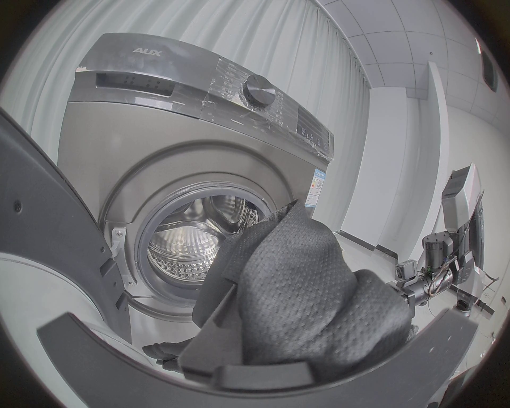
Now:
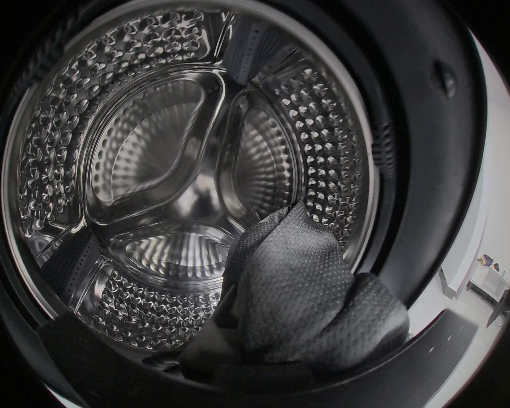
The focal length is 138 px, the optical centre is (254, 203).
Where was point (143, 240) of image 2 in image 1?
[162, 231]
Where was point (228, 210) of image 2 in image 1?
[208, 213]
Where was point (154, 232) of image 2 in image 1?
[169, 227]
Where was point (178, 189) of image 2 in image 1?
[183, 205]
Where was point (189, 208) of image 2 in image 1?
[188, 213]
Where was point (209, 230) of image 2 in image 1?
[198, 224]
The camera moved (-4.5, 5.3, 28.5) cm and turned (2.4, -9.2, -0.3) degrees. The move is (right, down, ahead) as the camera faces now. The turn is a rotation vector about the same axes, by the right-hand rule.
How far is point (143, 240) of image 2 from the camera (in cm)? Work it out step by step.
Same point in image 1: (162, 231)
Lens distortion: too large to triangulate
Depth: about 23.9 cm
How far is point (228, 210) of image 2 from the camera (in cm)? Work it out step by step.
Same point in image 1: (208, 213)
Lens distortion: small
Corrected for the turn = (208, 213) rotated by (-2.4, 9.2, 0.3) degrees = (231, 218)
Shift in y = 218 - 210 = 8 px, too small to triangulate
Depth: about 26.9 cm
